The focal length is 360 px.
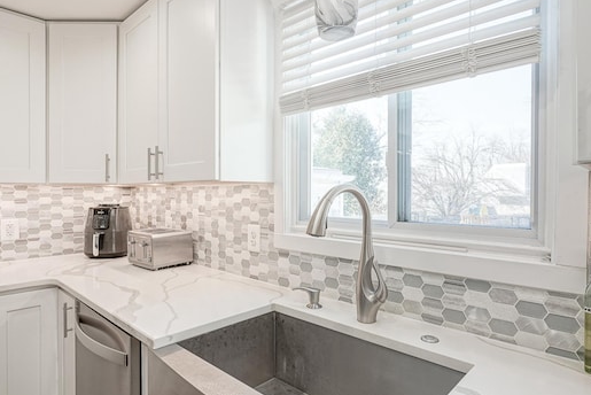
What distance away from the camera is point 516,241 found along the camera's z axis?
1.04 m

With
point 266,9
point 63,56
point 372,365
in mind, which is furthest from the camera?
point 63,56

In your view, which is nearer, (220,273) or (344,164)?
(344,164)

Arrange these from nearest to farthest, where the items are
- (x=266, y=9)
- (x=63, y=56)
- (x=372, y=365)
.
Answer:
(x=372, y=365), (x=266, y=9), (x=63, y=56)

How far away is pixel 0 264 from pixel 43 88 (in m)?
1.02

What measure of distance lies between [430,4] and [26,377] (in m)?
2.22

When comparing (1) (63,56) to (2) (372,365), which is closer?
(2) (372,365)

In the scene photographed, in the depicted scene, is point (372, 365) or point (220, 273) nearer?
point (372, 365)

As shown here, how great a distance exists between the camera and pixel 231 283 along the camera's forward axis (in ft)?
5.29

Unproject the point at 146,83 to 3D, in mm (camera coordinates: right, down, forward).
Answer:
(-766, -585, 1823)

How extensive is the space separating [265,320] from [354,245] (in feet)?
1.38

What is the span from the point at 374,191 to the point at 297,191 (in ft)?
1.18

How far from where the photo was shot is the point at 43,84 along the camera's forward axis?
6.46 ft

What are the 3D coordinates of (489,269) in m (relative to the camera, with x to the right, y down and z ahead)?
(0.54, 0.20, 1.02)

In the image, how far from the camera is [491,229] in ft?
3.59

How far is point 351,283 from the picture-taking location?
52.4 inches

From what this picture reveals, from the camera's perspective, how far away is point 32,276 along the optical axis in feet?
5.63

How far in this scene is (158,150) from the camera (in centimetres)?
172

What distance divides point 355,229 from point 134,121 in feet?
4.37

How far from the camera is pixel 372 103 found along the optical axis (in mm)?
1384

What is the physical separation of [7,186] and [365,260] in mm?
2158

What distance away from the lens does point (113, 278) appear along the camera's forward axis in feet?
5.44

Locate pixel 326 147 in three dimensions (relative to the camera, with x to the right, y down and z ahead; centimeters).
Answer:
(13, -21, 153)
